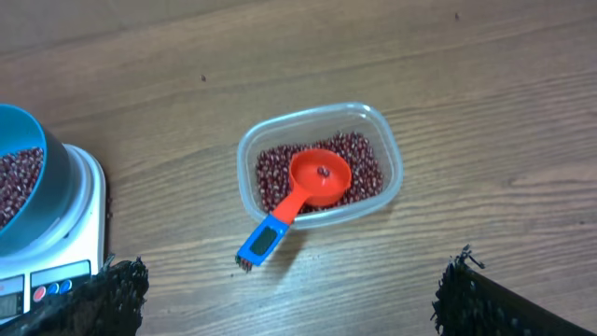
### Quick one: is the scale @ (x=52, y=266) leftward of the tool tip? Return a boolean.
true

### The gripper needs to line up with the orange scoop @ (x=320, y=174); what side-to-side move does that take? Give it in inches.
Looks like 1.0 inches right.

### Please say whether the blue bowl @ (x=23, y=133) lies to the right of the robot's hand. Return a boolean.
false

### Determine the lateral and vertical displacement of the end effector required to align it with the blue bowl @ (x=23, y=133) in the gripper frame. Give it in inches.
You'd move 12.6 inches left and 1.6 inches down.

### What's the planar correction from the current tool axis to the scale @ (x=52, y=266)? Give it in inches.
It's 10.7 inches left and 6.6 inches down in the gripper's frame.

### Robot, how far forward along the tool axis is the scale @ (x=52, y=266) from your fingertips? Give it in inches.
Still 7.2 inches.

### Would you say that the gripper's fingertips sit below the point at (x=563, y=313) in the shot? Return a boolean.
False.

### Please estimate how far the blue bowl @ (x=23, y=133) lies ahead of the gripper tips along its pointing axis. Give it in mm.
Approx. 261 millimetres.

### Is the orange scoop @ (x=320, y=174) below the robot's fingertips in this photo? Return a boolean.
False.

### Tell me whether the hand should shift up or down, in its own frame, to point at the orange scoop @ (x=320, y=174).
Move down.

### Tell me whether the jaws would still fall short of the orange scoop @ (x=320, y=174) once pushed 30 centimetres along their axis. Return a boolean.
false

